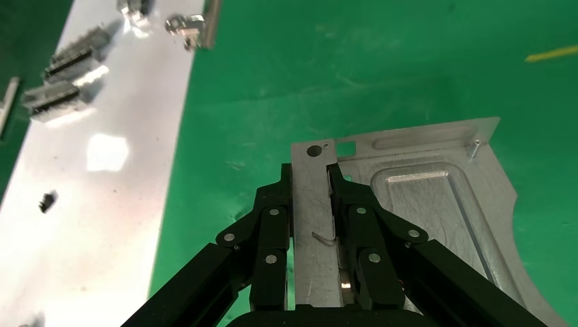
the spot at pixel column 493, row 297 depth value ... 7.9 cm
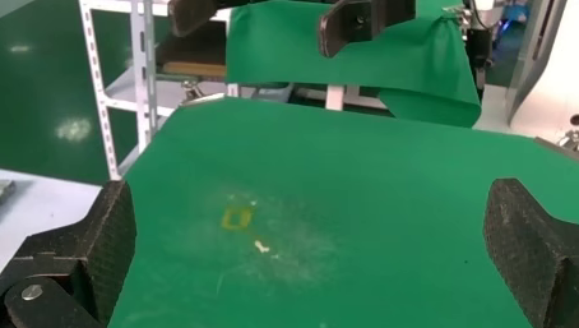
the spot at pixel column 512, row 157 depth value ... 76.4 cm
